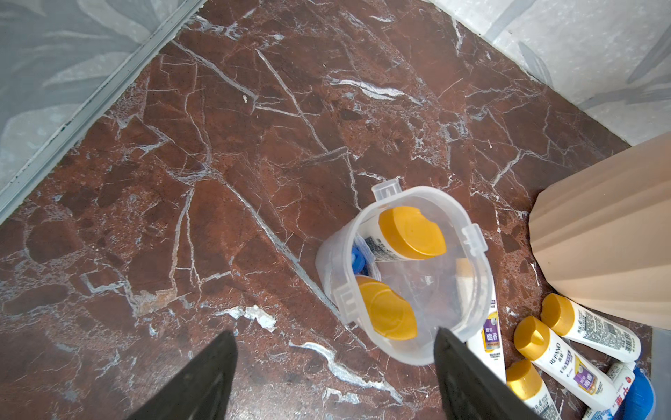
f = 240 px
Q: how far are the fingertips from the larger white bottle at (539, 344)? Tell me briefly.
=> Distance is 29.1 centimeters.
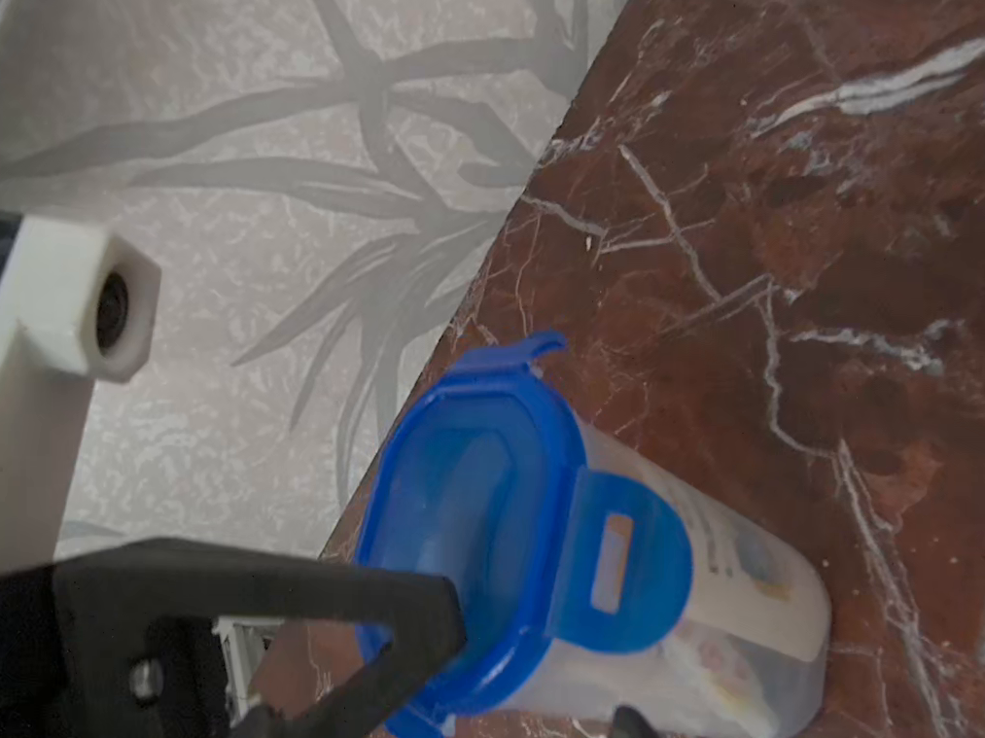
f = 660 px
Q: how far are the fingertips from the blue lid at (491, 509)? Tell me briefly.
=> Distance is 7.5 centimeters.
